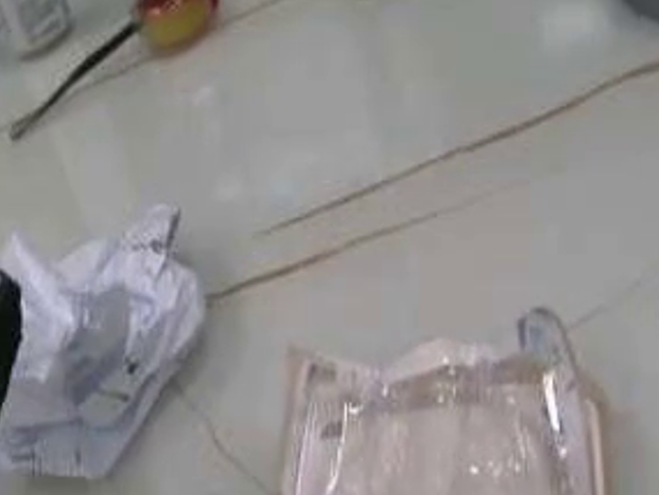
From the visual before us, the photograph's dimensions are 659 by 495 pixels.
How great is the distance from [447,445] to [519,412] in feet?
0.08

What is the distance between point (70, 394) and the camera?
0.889 feet

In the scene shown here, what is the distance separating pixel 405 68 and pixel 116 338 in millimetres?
226

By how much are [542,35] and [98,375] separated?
270 millimetres

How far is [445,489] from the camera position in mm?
240

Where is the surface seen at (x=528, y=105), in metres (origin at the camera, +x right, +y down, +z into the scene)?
(0.096, -0.051, 0.377)

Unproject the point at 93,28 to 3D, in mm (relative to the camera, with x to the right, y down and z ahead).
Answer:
(-203, -140, 632)

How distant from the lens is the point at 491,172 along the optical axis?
1.154 feet

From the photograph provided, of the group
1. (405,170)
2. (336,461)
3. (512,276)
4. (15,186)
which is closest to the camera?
(336,461)

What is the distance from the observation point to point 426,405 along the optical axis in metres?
0.26

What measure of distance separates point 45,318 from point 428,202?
6.87 inches

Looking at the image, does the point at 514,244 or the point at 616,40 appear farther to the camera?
the point at 616,40

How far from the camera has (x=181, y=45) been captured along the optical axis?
21.38 inches

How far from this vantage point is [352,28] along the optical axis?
0.49m

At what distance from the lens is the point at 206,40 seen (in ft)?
1.79

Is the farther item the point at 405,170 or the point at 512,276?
the point at 405,170

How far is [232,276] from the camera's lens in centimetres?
35.5

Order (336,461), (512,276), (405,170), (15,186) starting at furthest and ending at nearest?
(15,186) > (405,170) > (512,276) > (336,461)

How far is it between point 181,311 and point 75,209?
164mm

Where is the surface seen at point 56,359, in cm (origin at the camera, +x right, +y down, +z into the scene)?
(-9.8, 3.0, 25.9)

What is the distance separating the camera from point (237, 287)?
350 millimetres

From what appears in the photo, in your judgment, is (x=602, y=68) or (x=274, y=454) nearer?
(x=274, y=454)

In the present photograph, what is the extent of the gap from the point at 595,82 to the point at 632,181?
0.07 m
